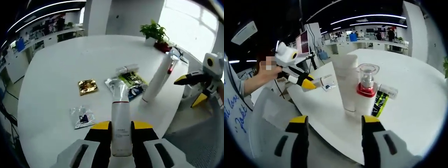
depth order the green-black sachet at pixel (x=133, y=82) vs the point at (x=118, y=43) - farther ... The point at (x=118, y=43).
the gold sachet at pixel (x=88, y=86)/the potted plant at pixel (x=154, y=33) farther from lens ... The potted plant.
range delta the white table at pixel (x=65, y=61) minus the tall white bottle at pixel (x=156, y=82) ... 22.0 cm.
the point at (x=181, y=57)-the point at (x=69, y=30) closer to camera ... The point at (x=181, y=57).
the point at (x=113, y=49) z-depth ... 56.3 cm.
greater camera distance (the point at (x=148, y=55), the point at (x=91, y=96)) ... The point at (x=148, y=55).
camera depth of the point at (x=107, y=19) ... 212.4 cm.
